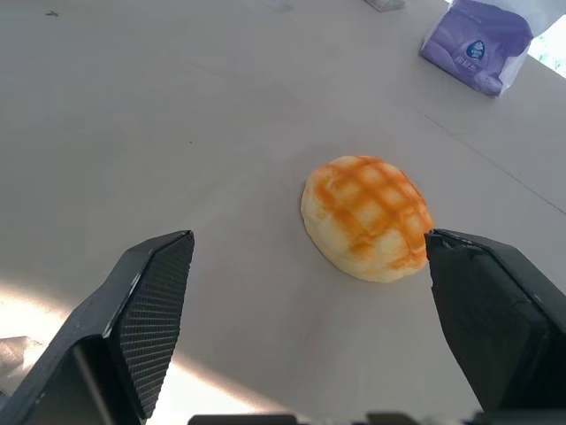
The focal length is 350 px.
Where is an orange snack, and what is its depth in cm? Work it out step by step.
Position in the image: (366, 217)
Endpoints: (330, 163), (404, 274)
Size in pixels = sqrt((404 - 330)**2 + (274 - 163)**2) = 133 px
Actual size ~ 8.8 cm
Distance from the camera = focal length * actual size / size in pixels = 350 * 8.8 / 133 = 23.2 cm
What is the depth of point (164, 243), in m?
0.08
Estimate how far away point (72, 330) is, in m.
0.06
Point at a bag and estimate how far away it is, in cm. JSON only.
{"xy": [480, 42], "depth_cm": 41.1}
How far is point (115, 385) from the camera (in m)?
0.06
